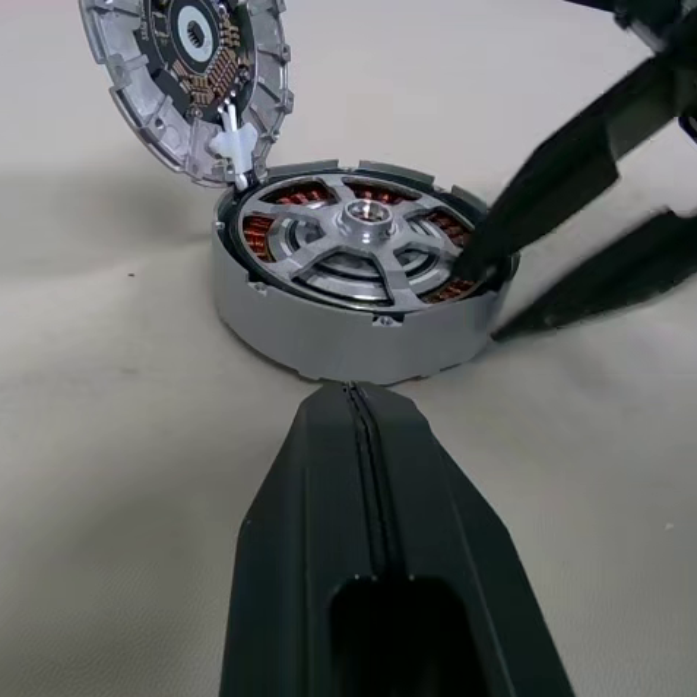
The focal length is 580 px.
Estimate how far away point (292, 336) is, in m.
0.16
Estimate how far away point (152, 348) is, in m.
0.17
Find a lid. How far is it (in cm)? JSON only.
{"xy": [197, 66], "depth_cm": 17.6}
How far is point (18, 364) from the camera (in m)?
0.16
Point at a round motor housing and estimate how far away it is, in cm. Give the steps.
Position in the image: (333, 256)
Opposite edges: (213, 262), (509, 282)
Apparent size = √((509 - 213)² + (282 - 262)²) = 297 px
Physical size ≈ 8.4 cm
Depth = focal length × physical size / apparent size = 580 × 8.4 / 297 = 16.4 cm
